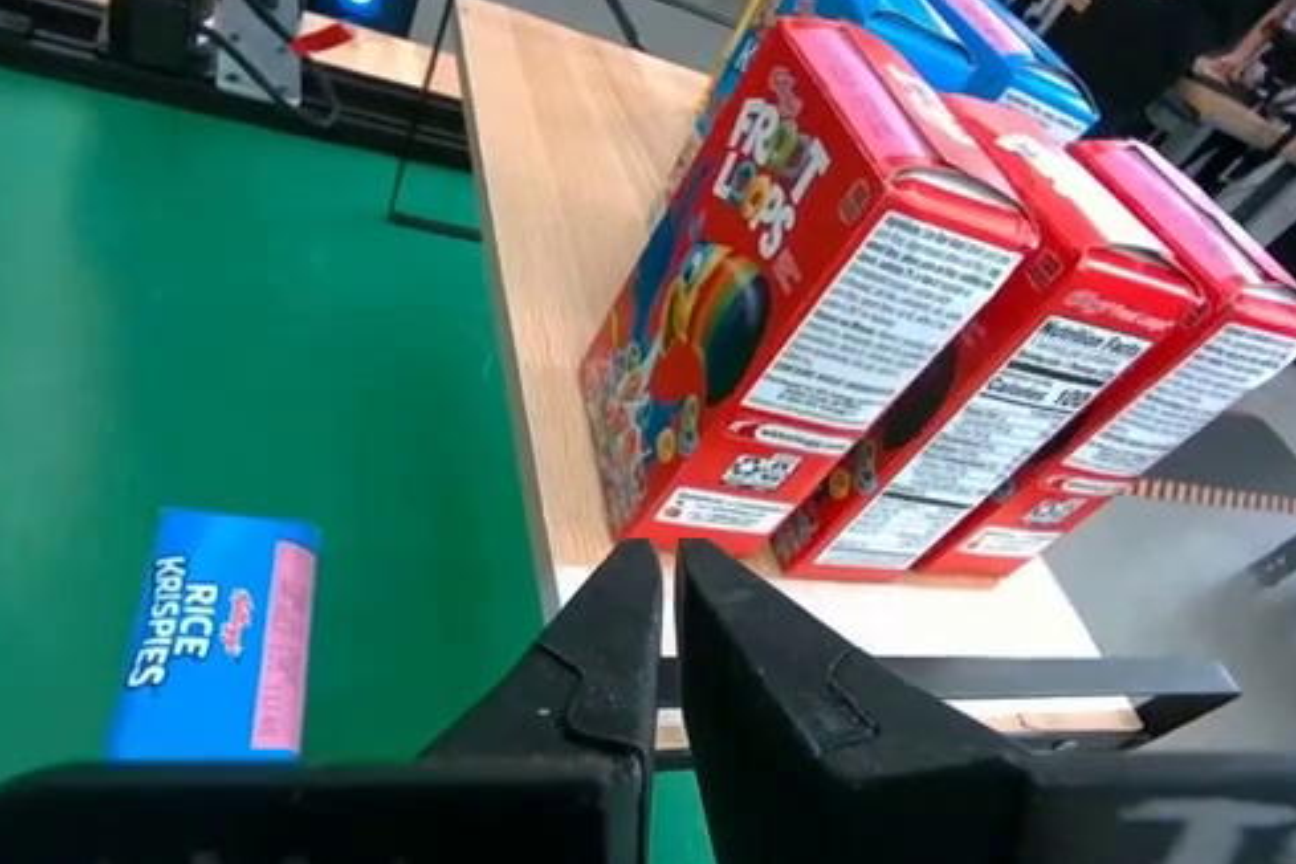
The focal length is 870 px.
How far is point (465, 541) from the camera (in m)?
0.400
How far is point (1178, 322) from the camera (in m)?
0.198
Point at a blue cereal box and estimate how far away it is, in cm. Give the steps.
Position in the image: (216, 666)
Edge pixels: (134, 633), (306, 648)
Size in the image = sqrt((306 - 134)^2 + (648 - 633)^2) = 173 px
Actual size: about 3.8 cm
Distance from the camera = focal length * actual size / size in the image = 870 * 3.8 / 173 = 19.1 cm
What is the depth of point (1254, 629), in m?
2.139
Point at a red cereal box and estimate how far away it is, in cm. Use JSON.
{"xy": [1098, 298], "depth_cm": 18.6}
